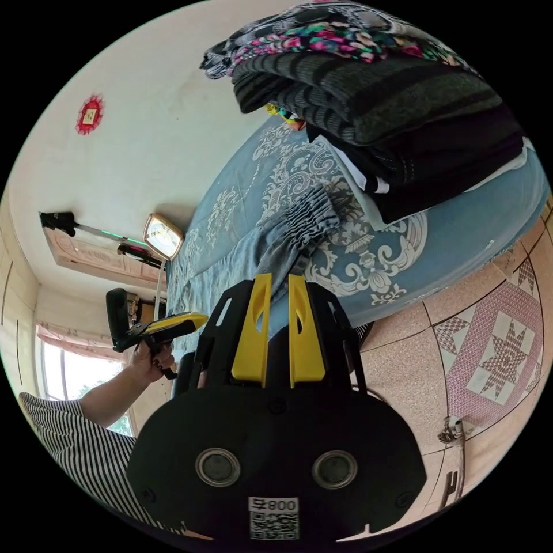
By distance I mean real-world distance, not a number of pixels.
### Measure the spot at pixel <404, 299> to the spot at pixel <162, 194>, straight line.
62.2 inches

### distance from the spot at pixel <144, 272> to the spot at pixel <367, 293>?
108.4 inches

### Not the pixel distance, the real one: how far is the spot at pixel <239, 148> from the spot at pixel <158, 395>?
169.8 inches

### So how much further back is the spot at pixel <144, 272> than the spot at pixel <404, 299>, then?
66.5 inches

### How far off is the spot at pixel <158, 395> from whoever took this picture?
92.8 inches

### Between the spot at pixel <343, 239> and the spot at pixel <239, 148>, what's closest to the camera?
the spot at pixel <343, 239>

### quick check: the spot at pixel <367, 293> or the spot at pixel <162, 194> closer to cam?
the spot at pixel <367, 293>

